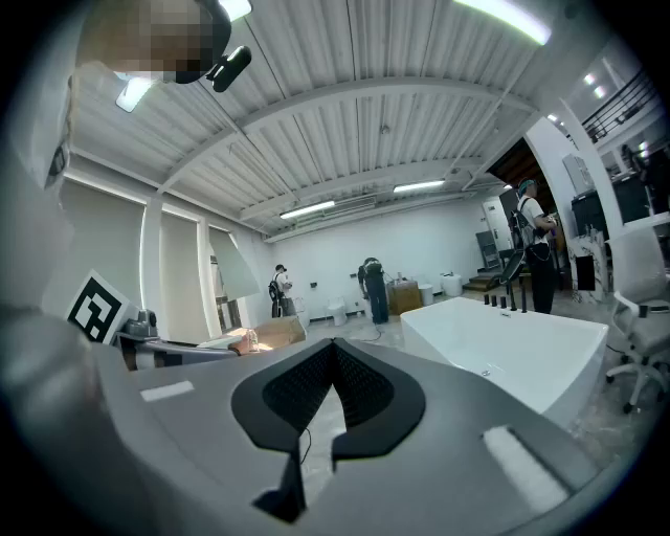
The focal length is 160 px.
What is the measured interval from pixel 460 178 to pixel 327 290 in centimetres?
425.7

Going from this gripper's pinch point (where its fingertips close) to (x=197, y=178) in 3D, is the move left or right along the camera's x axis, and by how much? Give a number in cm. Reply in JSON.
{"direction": "left", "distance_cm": 207.3}

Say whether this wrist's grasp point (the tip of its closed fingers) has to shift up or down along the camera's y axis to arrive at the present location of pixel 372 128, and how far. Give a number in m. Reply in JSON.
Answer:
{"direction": "up", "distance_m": 1.835}

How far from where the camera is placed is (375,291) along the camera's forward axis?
290.2cm

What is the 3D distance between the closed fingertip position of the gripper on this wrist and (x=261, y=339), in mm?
2083

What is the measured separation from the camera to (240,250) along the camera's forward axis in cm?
314.7

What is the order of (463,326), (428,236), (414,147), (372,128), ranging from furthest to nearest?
(428,236) > (414,147) > (372,128) > (463,326)

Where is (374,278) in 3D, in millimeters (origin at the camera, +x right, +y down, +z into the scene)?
(715, 280, 2910)

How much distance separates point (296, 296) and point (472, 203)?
5756 millimetres

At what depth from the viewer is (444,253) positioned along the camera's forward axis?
368.4 cm

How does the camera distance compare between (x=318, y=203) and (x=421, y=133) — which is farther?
(x=318, y=203)

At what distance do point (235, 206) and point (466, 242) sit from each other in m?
5.67

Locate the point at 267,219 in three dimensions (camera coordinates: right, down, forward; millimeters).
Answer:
(-1656, -1081, 3577)

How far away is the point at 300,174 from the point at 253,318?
2976 mm

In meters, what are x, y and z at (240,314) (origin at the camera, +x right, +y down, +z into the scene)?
(-2.004, 1.059, 2.941)

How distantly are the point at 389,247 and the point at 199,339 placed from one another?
437.5cm

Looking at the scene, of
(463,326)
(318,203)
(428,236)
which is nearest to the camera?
(463,326)

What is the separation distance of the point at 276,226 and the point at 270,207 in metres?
1.42

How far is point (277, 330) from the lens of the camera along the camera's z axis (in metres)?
1.83

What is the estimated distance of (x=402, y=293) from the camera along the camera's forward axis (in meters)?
3.09

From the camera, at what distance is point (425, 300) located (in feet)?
10.45

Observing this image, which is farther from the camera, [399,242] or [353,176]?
[399,242]

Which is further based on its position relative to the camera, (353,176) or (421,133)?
(353,176)

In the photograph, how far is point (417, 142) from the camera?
77.74 inches

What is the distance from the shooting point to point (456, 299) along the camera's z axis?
1.39 meters

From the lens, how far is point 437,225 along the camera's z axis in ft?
12.40

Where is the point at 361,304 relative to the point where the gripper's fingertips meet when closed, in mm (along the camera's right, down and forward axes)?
(656, 965, 3813)
